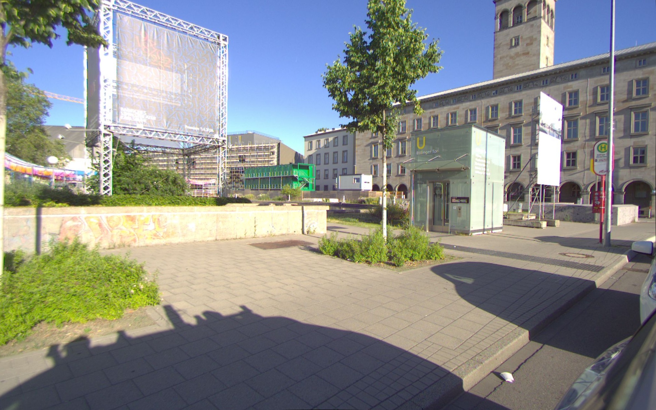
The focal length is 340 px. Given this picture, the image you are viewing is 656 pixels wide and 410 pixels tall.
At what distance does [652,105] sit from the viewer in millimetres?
41661

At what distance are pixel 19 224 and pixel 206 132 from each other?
987cm

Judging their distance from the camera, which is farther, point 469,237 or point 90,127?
point 90,127

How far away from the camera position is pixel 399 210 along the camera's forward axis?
1945cm

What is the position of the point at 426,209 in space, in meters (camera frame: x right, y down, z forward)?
(4.49, 0.37, 14.80)

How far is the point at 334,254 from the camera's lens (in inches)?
311

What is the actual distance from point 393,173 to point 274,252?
65.3 meters

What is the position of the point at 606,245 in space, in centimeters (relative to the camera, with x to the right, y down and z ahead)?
(865, 131, 1037)

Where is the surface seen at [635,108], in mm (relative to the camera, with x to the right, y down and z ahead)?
(39405, -11253, 42812)

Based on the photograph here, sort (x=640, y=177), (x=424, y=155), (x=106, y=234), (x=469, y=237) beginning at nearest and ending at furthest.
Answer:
(x=106, y=234), (x=469, y=237), (x=424, y=155), (x=640, y=177)

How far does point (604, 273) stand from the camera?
681cm

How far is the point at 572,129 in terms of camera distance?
5201cm

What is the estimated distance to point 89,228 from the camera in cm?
748

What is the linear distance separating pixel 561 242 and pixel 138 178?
55.4ft

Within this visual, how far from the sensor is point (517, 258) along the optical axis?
8.11 meters

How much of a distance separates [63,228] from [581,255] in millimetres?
12347

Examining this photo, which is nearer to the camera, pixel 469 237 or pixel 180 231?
pixel 180 231

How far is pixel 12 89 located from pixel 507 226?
1842 centimetres

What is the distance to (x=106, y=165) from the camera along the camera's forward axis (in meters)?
13.5

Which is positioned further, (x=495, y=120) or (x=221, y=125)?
(x=495, y=120)

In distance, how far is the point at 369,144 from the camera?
75362 millimetres

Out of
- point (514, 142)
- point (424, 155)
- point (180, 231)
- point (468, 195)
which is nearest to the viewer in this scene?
point (180, 231)

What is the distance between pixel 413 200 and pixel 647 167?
4528 centimetres
